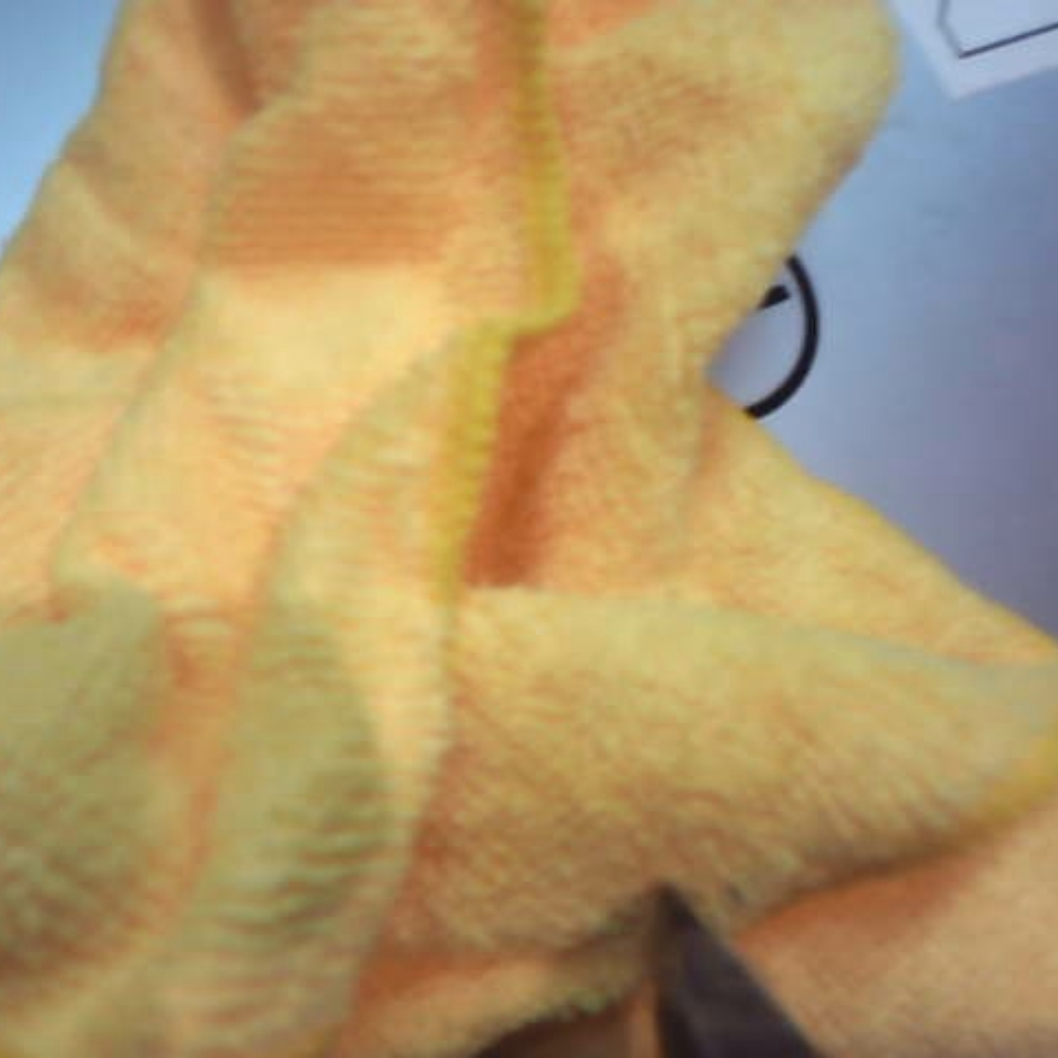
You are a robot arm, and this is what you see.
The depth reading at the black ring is fifteen centimetres.
